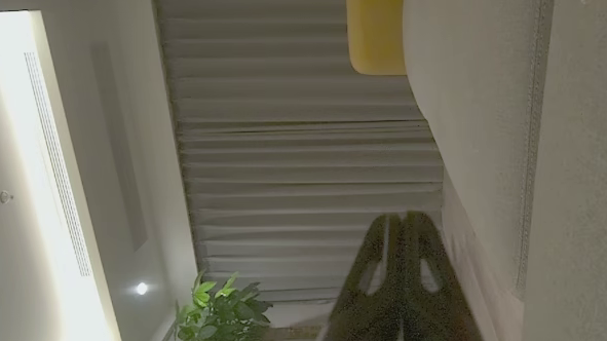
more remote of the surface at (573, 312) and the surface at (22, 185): The surface at (22, 185).
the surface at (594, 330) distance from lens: 24.8 cm.
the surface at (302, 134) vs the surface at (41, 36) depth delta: 87.4 cm.
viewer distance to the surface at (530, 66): 51.9 cm.
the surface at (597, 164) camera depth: 24.8 cm.
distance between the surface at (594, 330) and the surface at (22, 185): 317.1 cm.
